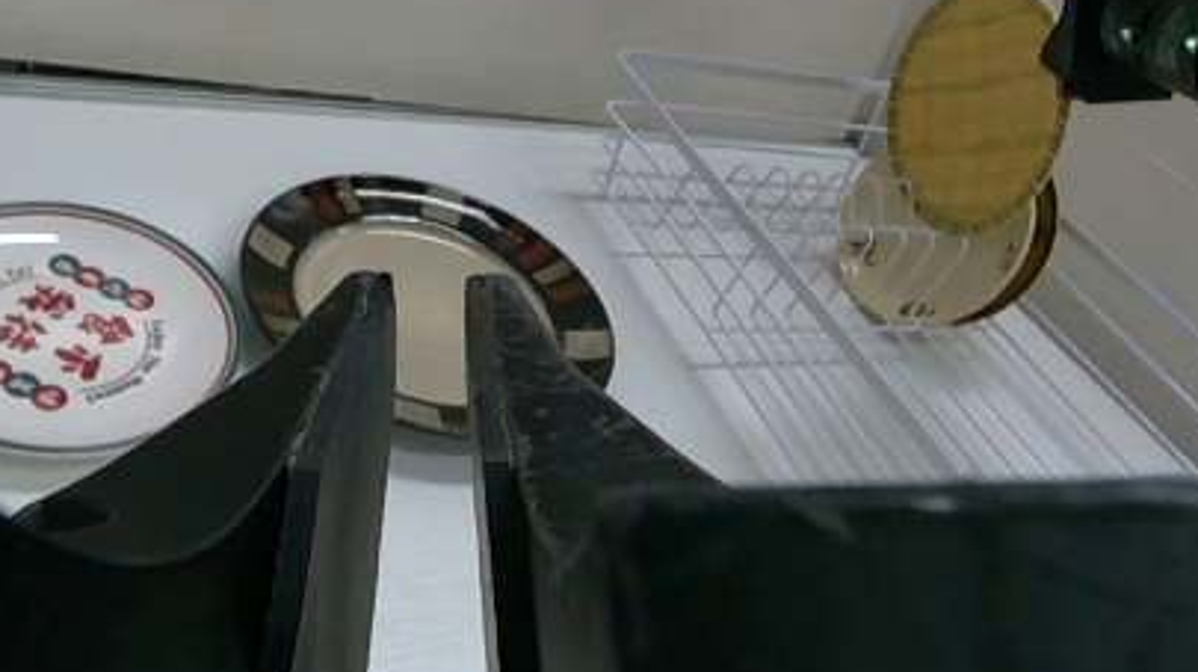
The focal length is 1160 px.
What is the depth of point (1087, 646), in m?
0.031
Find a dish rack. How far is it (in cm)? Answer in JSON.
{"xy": [1090, 383], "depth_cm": 87.5}
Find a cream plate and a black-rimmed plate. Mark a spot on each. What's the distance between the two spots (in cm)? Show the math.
Cream plate: at (918, 273), depth ≈ 83.1 cm
Black-rimmed plate: at (326, 229), depth ≈ 70.2 cm
Gap across the image ≈ 41.2 cm
Depth gap = 83.1 − 70.2 = 12.9 cm
Total distance = √(gap across the image² + depth gap²) = √(41.2² + 12.9²) = 43.2 cm
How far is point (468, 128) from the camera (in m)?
0.891
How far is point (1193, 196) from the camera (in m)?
0.865
